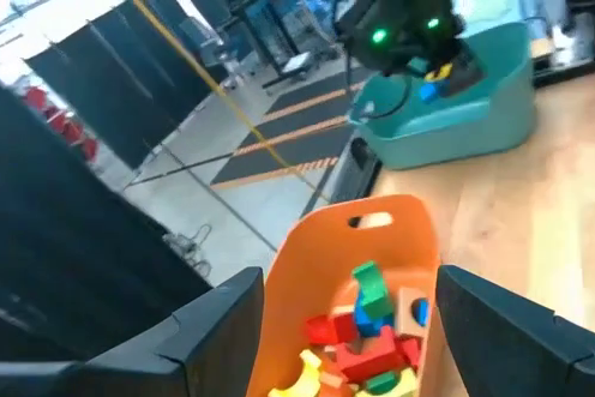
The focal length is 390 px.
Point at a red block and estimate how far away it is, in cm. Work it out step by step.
Position in the image: (380, 359)
Edge pixels: (339, 366), (396, 345)
Span in pixels = sqrt((396 - 339)^2 + (366 - 345)^2) = 61 px
Real span ≈ 6.0 cm
Depth = focal length * real span / span in pixels = 390 * 6.0 / 61 = 38.4 cm
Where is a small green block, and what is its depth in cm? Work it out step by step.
Position in the image: (380, 384)
Edge pixels: (368, 390), (397, 376)
Span in pixels = sqrt((397 - 368)^2 + (390 - 376)^2) = 32 px
Real span ≈ 3.2 cm
Depth = focal length * real span / span in pixels = 390 * 3.2 / 32 = 39.0 cm
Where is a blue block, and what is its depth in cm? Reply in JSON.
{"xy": [367, 325], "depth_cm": 43.7}
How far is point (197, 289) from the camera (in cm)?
163.2
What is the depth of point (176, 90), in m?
5.436
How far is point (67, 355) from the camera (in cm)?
113.5
